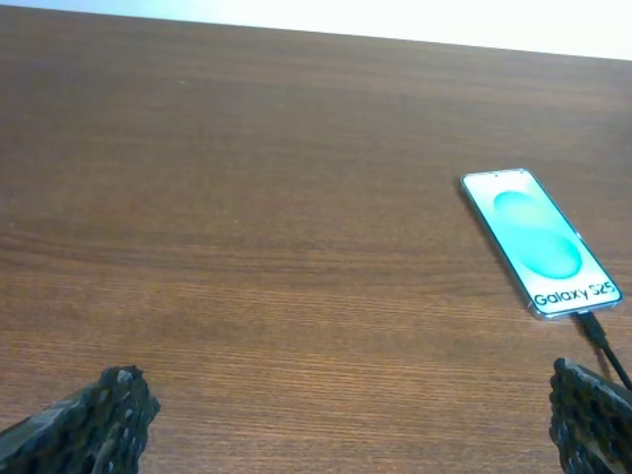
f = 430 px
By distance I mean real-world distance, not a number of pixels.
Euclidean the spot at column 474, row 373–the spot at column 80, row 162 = 14.1 in
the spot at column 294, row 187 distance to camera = 14.5 in
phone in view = Yes
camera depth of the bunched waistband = Not in frame
